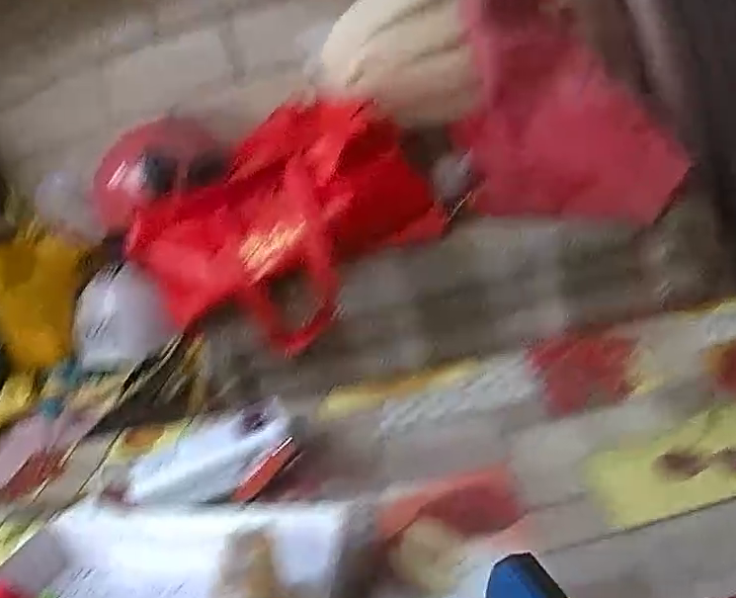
Please tell me the depth of the spot at (222,234) as seen from the camera. Answer in a sentence.
The distance from the camera to the spot at (222,234) is 77.0 cm.

For the log: distance between the spot at (0,52) and the spot at (102,105)? Answer in a sentence.
The estimated distance from the spot at (102,105) to the spot at (0,52) is 28.7 cm.

What's the range from the camera to the spot at (347,544)? Answer in a sentence.
In camera coordinates, the spot at (347,544) has a depth of 35.5 cm.

Camera-to-spot at (231,95) range? Answer in a sentence.
The spot at (231,95) has a depth from the camera of 106.3 cm.

If you stretched a string from the spot at (222,234) straight to the spot at (231,95), how long would it be? Answer in a sentence.
A string stretched from the spot at (222,234) to the spot at (231,95) would measure 41.9 cm.

Which object has the greater depth, the spot at (288,557) or the spot at (102,105)? Answer in a sentence.
Seen from the camera, of the spot at (288,557) and the spot at (102,105) the further one is the spot at (102,105).

What's the z-distance of the spot at (97,128) from the camera? Answer in a sentence.
The spot at (97,128) has a depth from the camera of 107.7 cm.

Estimate the true distance between the spot at (288,557) and the spot at (97,128). Answer in a sentence.
The distance of the spot at (288,557) from the spot at (97,128) is about 98.7 cm.

